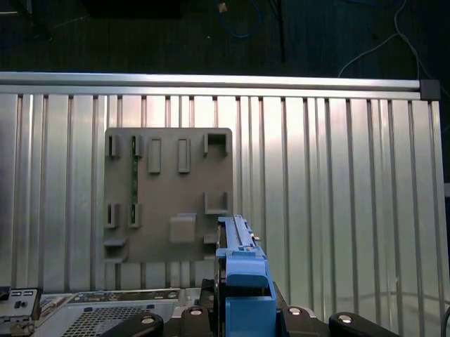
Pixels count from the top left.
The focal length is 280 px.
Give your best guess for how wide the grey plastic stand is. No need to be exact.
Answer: 20 centimetres
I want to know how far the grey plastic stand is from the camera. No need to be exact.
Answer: 45 centimetres
